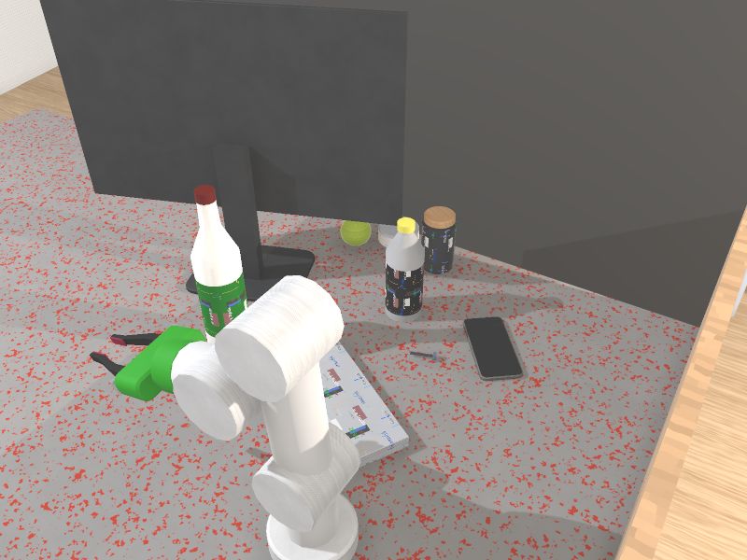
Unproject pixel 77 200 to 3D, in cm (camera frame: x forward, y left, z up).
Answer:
(157.0, 67.4, 18.2)

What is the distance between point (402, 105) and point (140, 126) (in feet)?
1.524

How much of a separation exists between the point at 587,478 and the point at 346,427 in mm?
349

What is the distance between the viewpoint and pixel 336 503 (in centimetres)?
83.6

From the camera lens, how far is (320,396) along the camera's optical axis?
72.5 cm

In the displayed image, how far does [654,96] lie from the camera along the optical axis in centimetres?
129.7

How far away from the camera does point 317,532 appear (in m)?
0.829

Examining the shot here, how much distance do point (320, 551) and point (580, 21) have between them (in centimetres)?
104.1

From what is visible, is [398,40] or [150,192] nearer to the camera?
[398,40]

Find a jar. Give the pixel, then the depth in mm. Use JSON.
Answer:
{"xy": [439, 239], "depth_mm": 1287}

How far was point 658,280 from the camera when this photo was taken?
149.4cm

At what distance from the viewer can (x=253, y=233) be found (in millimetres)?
1250

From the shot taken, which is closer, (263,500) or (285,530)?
(263,500)

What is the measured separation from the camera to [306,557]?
83.6cm

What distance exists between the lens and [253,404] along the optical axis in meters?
0.715

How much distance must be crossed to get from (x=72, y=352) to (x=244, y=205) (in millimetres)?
384

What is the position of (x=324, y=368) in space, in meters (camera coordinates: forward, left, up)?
(1.110, 0.079, -0.142)

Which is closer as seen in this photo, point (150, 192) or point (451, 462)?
point (451, 462)
